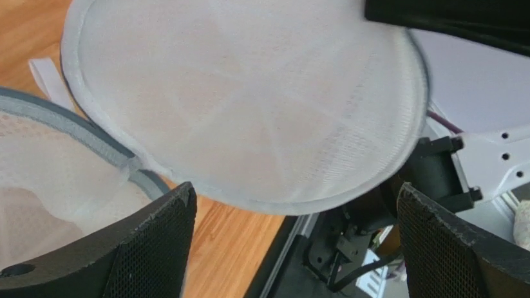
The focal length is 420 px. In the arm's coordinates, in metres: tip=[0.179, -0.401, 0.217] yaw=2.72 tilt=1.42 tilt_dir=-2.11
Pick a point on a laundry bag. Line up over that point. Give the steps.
Laundry bag: at (250, 93)
Spot straight below the gripper: (104, 278)
Gap right in the image ≈ -0.013 m (measured in the arm's xy plane; from this camera angle, the point appears right of the landing spot)
Gap up in the image ≈ 0.047 m
Image right, in the arm's axes = (cos(yaw), sin(yaw)) = (cos(2.72), sin(2.72)) = (-0.912, 0.409)
Image up, in the arm's axes = (-sin(yaw), cos(yaw)) = (-0.409, -0.912)
Move = gap right * image right + gap up * image up = -0.013 * (-0.912, 0.409) + 0.047 * (-0.409, -0.912) = (-0.007, -0.048) m
New position = tip + move = (0.179, -0.401) + (-0.007, -0.048) = (0.172, -0.449) m
Distance to move = sqrt((-0.007)^2 + (-0.048)^2) = 0.049 m
Lined up before the move (within 0.02 m)? 0.049 >= 0.02, so no
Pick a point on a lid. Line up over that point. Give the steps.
Lid: at (232, 69)
Spot straight below the gripper: (104, 278)
Gap right in the image ≈ -0.025 m (measured in the arm's xy plane; from this camera angle, the point appears right of the landing spot)
Gap up in the image ≈ 0.050 m
Image right, in the arm's axes = (cos(yaw), sin(yaw)) = (cos(2.72), sin(2.72)) = (-0.912, 0.409)
Image up, in the arm's axes = (-sin(yaw), cos(yaw)) = (-0.409, -0.912)
Move = gap right * image right + gap up * image up = -0.025 * (-0.912, 0.409) + 0.050 * (-0.409, -0.912) = (0.002, -0.056) m
New position = tip + move = (0.179, -0.401) + (0.002, -0.056) = (0.181, -0.457) m
Distance to move = sqrt(0.002^2 + (-0.056)^2) = 0.056 m
Lined up before the move (within 0.02 m)? 0.056 >= 0.02, so no
